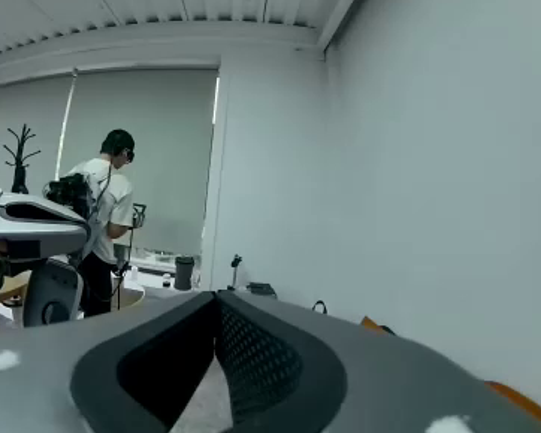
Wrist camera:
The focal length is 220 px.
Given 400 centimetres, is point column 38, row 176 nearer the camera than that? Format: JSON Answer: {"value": true}
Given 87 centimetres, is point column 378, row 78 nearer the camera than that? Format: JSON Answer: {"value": false}
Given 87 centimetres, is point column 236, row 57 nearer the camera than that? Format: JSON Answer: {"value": false}
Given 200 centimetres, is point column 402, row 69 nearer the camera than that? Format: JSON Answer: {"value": true}
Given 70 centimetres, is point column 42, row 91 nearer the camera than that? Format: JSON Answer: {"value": false}
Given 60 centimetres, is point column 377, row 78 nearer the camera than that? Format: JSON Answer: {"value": false}
